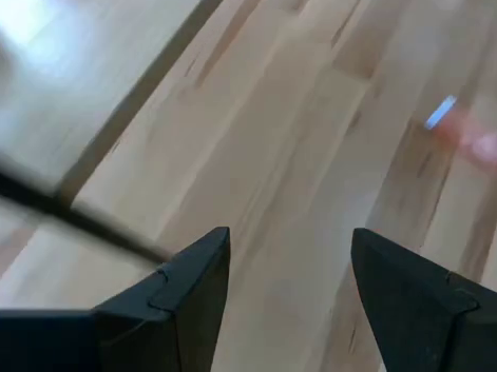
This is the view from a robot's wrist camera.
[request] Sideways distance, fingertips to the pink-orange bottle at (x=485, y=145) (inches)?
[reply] Right 6.4in.
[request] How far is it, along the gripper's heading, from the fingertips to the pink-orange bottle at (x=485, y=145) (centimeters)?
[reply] 16.5cm.
